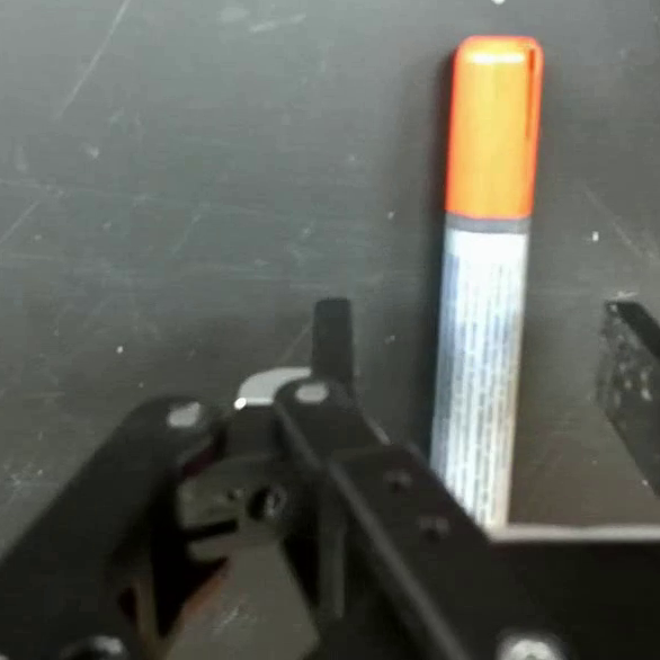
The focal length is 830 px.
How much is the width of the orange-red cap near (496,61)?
1.9 centimetres
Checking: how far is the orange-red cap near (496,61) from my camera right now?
16.8 centimetres
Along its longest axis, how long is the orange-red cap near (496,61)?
3.7 centimetres
